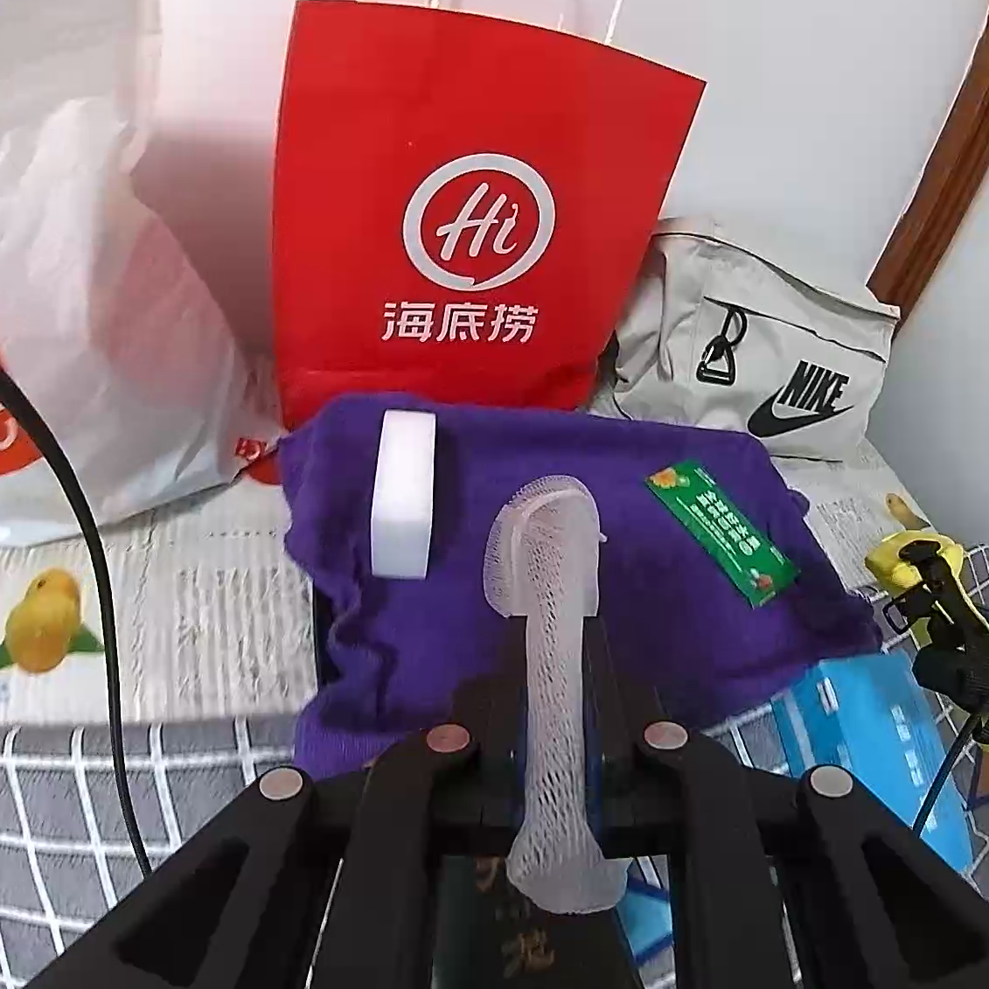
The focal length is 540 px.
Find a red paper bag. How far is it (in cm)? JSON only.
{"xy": [470, 212], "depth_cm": 26.0}
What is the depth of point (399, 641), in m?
0.26
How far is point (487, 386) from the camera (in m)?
0.36
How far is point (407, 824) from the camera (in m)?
0.06
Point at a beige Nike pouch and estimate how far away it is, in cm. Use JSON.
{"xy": [770, 344], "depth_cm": 40.1}
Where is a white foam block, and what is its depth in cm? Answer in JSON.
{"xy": [405, 492], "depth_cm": 25.9}
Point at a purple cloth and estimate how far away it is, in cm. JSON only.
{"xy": [648, 607], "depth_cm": 32.1}
